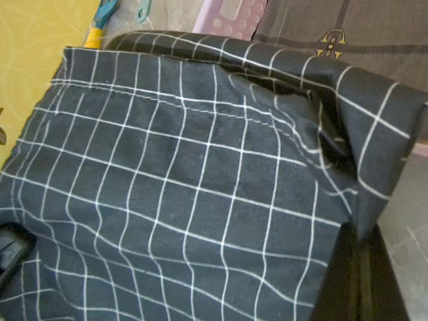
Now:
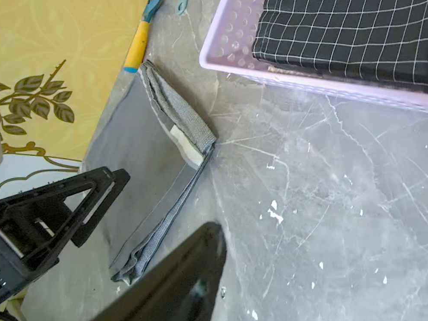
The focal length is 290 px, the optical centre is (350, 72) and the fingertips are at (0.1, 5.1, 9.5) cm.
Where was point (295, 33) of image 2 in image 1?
[293, 68]
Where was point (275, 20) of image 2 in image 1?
[270, 52]
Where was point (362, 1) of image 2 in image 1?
[369, 43]
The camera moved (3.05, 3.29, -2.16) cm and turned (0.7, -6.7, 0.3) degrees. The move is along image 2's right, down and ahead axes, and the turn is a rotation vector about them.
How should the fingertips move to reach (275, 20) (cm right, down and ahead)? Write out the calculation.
Match in image 1: (270, 52)
Lens distortion: small, but non-square pixels can throw off triangulation
Estimated depth: about 32.0 cm
Right of the camera: about -8.3 cm
Down from the camera: about -5.3 cm
From the fingertips = (right, down, depth) - fingertips = (-8.3, -5.3, 32.0) - (0.1, 5.1, 9.5) = (-8.4, -10.4, 22.5) cm
Between the fingers? no
